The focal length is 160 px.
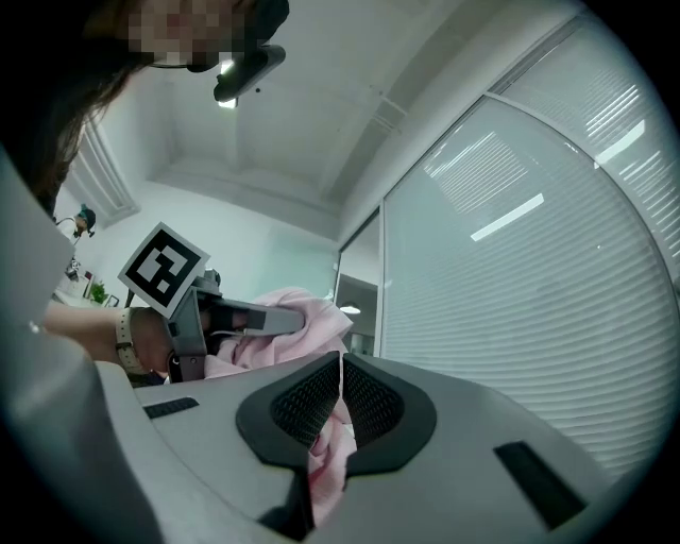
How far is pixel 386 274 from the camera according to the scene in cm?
97.7

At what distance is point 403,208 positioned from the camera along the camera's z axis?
1.01 meters

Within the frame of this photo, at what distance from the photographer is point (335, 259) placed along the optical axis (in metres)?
2.04

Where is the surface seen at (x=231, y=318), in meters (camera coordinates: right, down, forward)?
(-0.107, 0.046, 0.136)

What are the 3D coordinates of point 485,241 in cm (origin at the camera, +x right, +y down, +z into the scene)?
(52.3, -10.5, 46.0)

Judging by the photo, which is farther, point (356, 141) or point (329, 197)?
point (329, 197)

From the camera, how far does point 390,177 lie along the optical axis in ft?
4.28

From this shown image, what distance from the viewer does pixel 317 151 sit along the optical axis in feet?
6.53

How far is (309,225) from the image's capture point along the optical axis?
226.1 cm

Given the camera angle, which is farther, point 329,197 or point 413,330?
point 329,197

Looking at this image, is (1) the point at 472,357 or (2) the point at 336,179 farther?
(2) the point at 336,179

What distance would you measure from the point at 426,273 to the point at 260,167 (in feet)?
9.41

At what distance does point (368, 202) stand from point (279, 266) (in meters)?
1.18

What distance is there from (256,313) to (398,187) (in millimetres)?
1334

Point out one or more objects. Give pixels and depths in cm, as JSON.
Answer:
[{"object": "garment", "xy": [283, 340], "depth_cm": 16.9}]

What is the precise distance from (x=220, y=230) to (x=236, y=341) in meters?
1.95

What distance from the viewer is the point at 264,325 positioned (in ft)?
0.51

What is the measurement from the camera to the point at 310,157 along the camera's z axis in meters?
2.08
